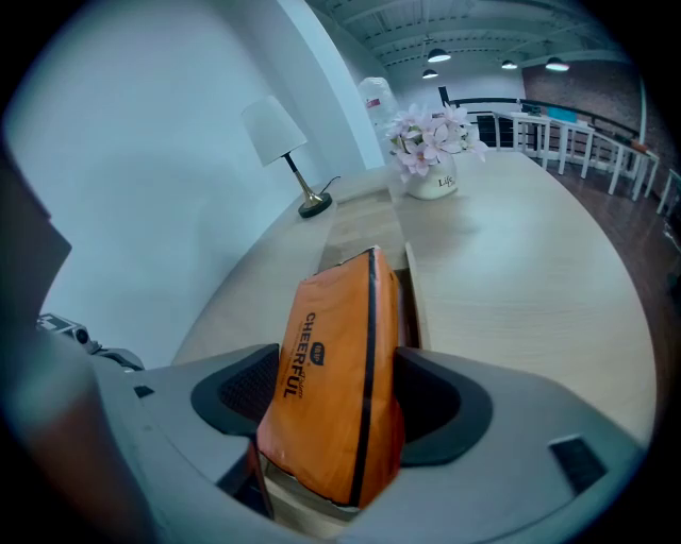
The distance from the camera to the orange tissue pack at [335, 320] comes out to 8.9 centimeters.
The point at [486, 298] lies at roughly 15.5 centimeters from the camera.
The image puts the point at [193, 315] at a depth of 42.1 centimeters.
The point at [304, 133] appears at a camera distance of 78.7 centimeters.
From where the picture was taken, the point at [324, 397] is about 6.5 centimeters away.
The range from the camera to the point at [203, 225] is 44.3 centimeters.
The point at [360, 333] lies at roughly 7.8 centimeters from the camera.
